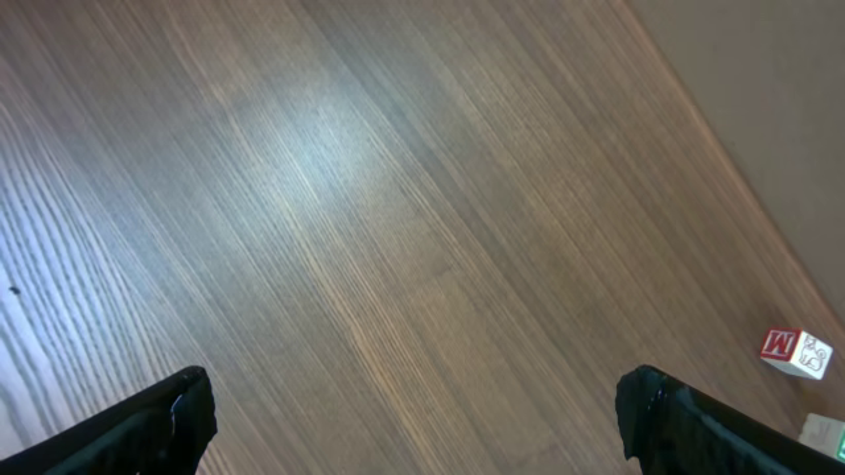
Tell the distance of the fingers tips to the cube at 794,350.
0.402m
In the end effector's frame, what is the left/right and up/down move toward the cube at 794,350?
right by 0.306m and down by 0.164m
